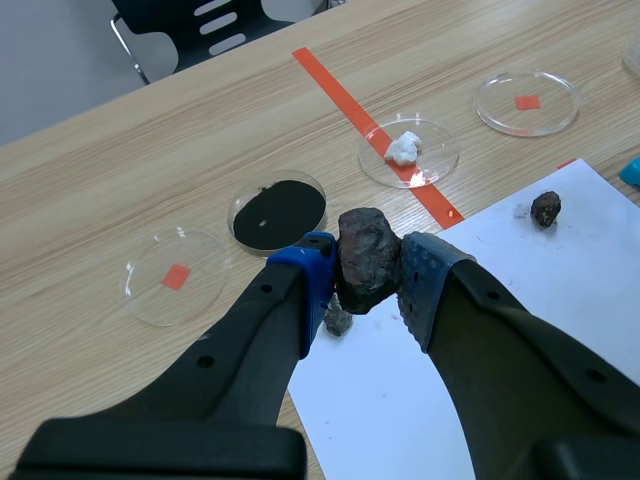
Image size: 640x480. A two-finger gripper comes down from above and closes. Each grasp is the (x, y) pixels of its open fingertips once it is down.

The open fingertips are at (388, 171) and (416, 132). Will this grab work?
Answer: Yes

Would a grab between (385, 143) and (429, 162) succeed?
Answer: Yes

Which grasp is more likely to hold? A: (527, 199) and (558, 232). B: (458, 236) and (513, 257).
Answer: A

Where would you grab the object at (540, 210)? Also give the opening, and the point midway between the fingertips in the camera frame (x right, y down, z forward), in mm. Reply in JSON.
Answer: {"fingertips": [[515, 204], [570, 225]], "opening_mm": 41, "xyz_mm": [167, -25, 298]}

